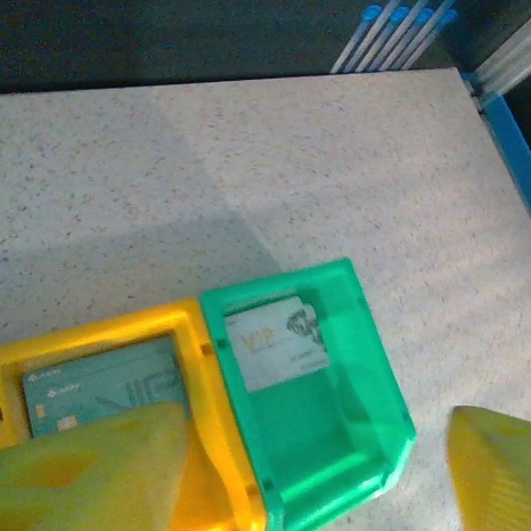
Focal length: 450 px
Q: Splitting the image down the middle and listing items per half, on which half's list, right or left, does the teal VIP card at [70, 394] appear?
A: left
Q: If this photo were flipped vertically, which side would the teal VIP card at [70, 394] be on, left or right?
A: left
